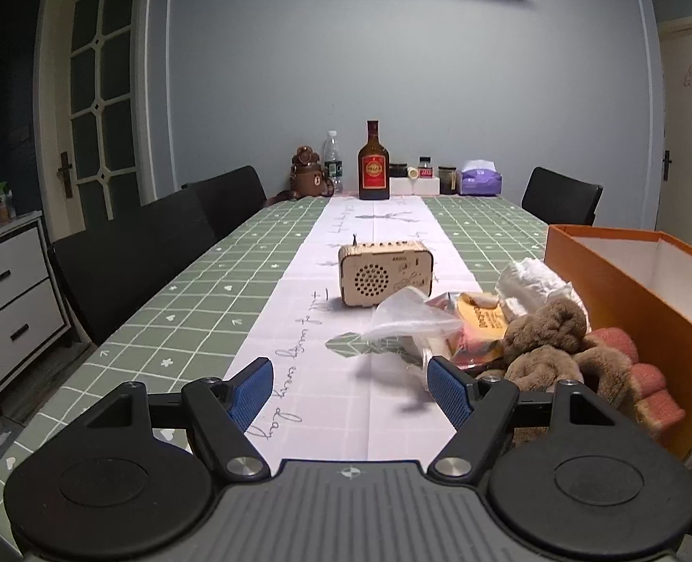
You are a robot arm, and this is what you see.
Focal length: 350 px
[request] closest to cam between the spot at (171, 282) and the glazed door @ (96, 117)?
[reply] spot at (171, 282)
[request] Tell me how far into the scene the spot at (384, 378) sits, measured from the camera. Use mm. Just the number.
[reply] 320
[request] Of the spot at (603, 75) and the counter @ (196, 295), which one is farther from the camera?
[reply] spot at (603, 75)
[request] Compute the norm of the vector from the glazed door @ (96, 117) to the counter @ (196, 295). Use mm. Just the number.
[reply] 1519
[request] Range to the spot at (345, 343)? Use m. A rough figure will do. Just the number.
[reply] 0.38
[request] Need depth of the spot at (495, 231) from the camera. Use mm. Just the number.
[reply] 760
